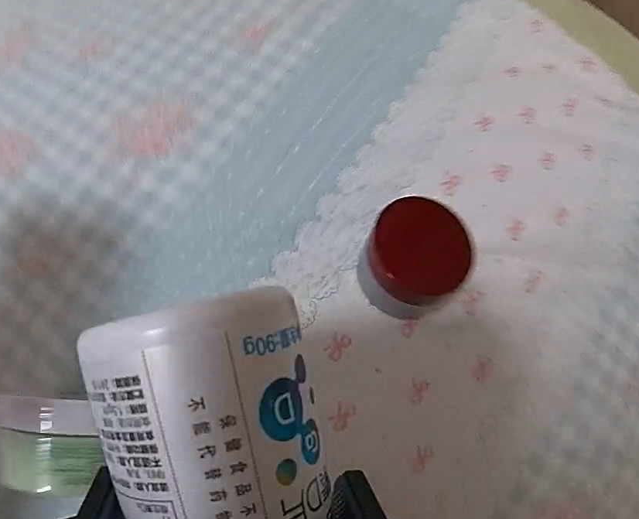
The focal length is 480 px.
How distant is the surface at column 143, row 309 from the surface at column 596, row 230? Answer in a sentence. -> As the crow flies, the surface at column 596, row 230 to the surface at column 143, row 309 is 28.1 centimeters.
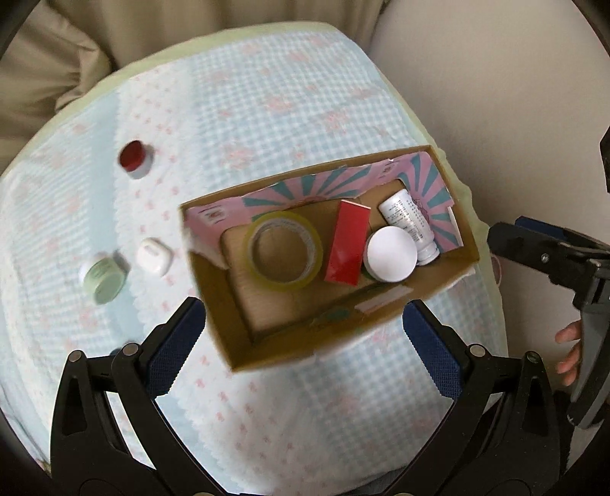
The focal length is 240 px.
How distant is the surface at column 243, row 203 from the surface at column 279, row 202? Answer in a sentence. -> As the crow flies, the surface at column 279, row 202 to the surface at column 243, row 203 is 5.2 centimeters.
